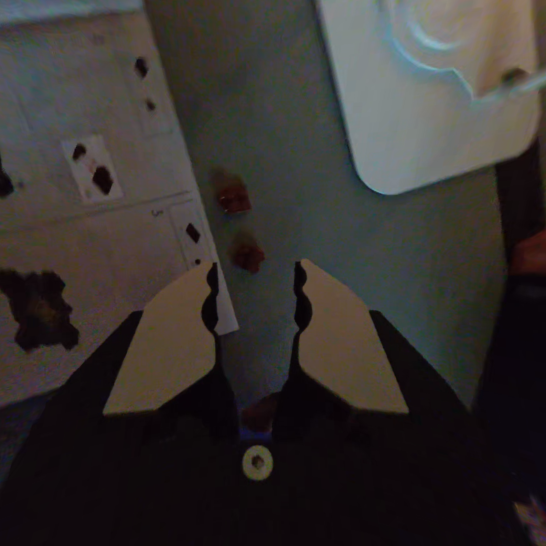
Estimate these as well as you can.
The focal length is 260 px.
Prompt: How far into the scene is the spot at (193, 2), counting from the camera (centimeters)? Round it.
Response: 16

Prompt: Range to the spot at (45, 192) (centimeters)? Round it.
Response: 14

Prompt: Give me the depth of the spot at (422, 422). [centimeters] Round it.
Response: 6

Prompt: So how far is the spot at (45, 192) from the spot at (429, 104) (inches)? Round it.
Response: 10

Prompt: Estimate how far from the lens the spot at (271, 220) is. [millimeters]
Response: 182

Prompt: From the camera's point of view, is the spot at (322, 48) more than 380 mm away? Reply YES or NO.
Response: NO

